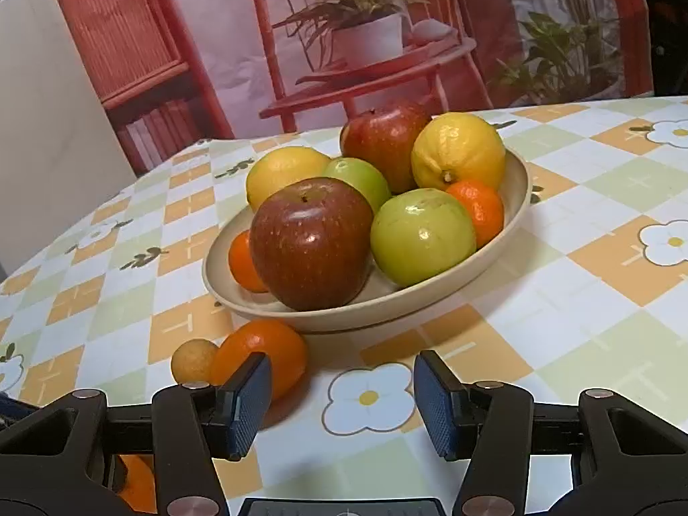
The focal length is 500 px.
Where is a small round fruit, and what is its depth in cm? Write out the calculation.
Position in the image: (422, 231)
Edges: (373, 255), (468, 212)
Size in pixels = √((468 − 373)² + (255 − 212)²) = 104 px
Real size ≈ 4.5 cm
Depth = focal length × real size ÷ size in pixels = 500 × 4.5 ÷ 104 = 21.6 cm
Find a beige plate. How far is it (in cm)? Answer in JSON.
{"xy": [381, 301], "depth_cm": 20.3}
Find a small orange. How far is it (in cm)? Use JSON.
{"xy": [478, 197], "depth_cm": 23.7}
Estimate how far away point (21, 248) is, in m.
1.203
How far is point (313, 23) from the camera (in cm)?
87.5
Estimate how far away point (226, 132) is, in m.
0.923
